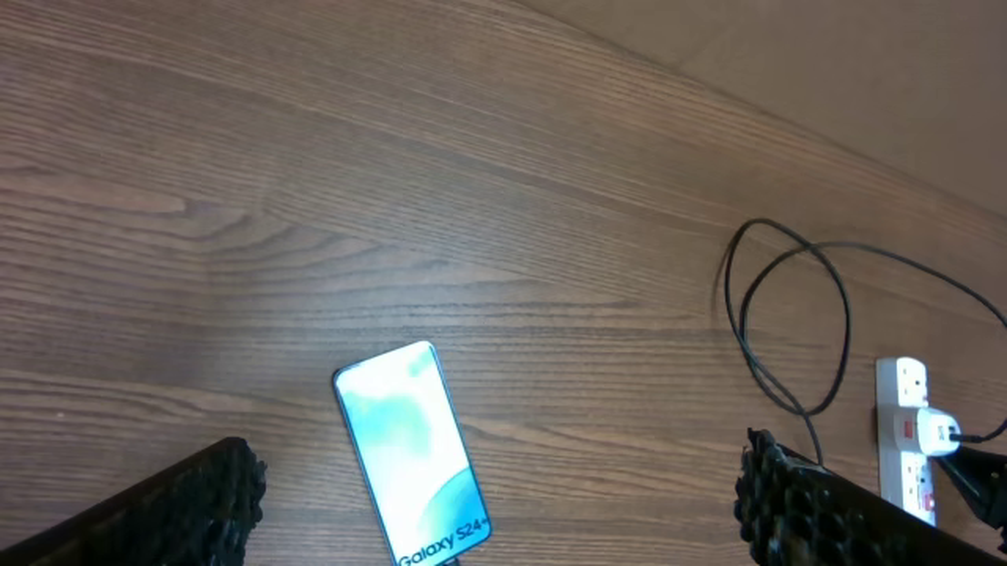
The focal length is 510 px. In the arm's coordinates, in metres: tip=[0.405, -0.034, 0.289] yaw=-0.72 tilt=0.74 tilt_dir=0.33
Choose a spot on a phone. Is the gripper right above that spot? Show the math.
Phone: pixel (394, 393)
Spot straight below the gripper: (329, 392)
Offset right in the image ≈ 0.044 m
Offset up in the image ≈ 0.000 m
Image right, in the arm's axes = (cos(yaw), sin(yaw)) = (cos(-0.72), sin(-0.72)) = (0.752, -0.659)
Image up, in the arm's axes = (-sin(yaw), cos(yaw)) = (0.659, 0.752)
Move = offset right × image right + offset up × image up = 0.044 × (0.752, -0.659) + 0.000 × (0.659, 0.752) = (0.033, -0.029) m
Goal = tip + move = (0.405, -0.034) + (0.033, -0.029) = (0.438, -0.063) m
Length of the move = √(0.033² + (-0.029)²) = 0.044 m
Lined up (within 0.02 m)? 0.044 ≥ 0.02, so no
